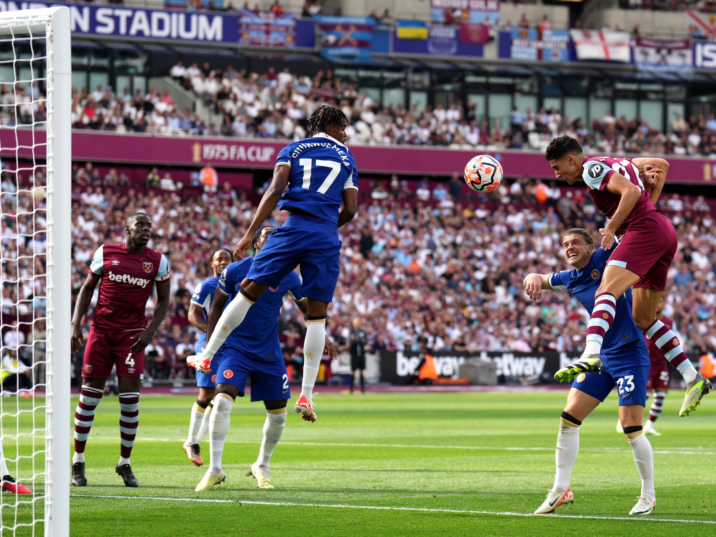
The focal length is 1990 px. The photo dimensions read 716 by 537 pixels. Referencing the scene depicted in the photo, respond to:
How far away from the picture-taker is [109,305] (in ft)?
65.8

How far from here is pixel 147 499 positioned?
1711 centimetres

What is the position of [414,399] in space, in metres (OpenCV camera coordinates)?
(1.50, 3.50, 53.27)

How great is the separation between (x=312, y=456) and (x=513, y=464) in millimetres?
3209

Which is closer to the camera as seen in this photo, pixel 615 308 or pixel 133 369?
pixel 615 308

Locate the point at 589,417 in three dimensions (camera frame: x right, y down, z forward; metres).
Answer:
(5.01, 3.22, 43.08)

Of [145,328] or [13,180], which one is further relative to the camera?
[13,180]

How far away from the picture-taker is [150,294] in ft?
66.6

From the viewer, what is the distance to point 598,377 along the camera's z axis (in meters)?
16.3

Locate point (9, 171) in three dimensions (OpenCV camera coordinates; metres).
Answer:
(-2.32, -0.64, 13.26)

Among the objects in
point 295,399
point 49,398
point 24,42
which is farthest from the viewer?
point 295,399

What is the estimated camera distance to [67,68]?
11.5 m

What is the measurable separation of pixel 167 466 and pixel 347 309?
4403cm

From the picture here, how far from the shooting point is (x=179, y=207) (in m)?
73.1

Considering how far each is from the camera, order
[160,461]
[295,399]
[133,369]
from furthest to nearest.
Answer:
[295,399], [160,461], [133,369]

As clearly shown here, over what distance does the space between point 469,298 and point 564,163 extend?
183 ft

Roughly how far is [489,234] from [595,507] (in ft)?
204

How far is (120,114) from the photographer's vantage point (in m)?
77.8

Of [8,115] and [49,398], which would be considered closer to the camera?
[49,398]

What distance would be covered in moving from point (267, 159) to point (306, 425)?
1674 inches

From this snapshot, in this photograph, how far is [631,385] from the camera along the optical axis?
16.2 meters

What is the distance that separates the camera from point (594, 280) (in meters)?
17.0

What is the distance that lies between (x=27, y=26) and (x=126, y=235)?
315 inches
